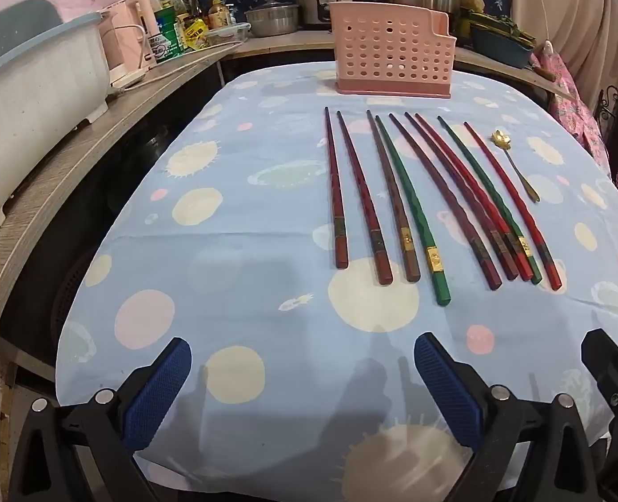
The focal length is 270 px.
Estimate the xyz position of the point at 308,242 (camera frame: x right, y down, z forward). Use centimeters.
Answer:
(0.0, -0.6, 18.4)

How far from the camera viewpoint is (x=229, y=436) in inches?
4.31

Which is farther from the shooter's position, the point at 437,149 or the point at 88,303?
the point at 437,149

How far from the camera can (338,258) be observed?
17.1 centimetres

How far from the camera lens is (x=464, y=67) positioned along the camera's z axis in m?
0.519

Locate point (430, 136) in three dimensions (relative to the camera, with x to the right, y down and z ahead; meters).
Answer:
(0.134, -0.126, 0.261)

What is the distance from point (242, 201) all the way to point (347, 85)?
266 millimetres

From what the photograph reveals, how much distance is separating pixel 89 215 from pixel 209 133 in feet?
1.415

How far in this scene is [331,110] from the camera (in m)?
0.313

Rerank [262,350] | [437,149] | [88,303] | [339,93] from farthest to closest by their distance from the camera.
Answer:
[339,93], [437,149], [88,303], [262,350]

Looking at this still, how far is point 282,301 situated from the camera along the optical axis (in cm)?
15.8

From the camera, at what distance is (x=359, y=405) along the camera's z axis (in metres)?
0.117

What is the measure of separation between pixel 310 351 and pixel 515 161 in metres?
0.296

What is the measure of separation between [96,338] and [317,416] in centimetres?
16.1

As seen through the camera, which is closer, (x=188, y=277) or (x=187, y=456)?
(x=187, y=456)

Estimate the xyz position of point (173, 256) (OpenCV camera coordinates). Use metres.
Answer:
(-0.101, 0.004, 0.187)

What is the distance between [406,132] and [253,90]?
11.06 inches

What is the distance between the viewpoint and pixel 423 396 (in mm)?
116

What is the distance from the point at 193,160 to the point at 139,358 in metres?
0.215

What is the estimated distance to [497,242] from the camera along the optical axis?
164mm

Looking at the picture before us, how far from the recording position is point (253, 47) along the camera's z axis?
0.572 m

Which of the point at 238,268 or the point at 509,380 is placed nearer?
the point at 509,380

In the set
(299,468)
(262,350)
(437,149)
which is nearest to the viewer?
(299,468)
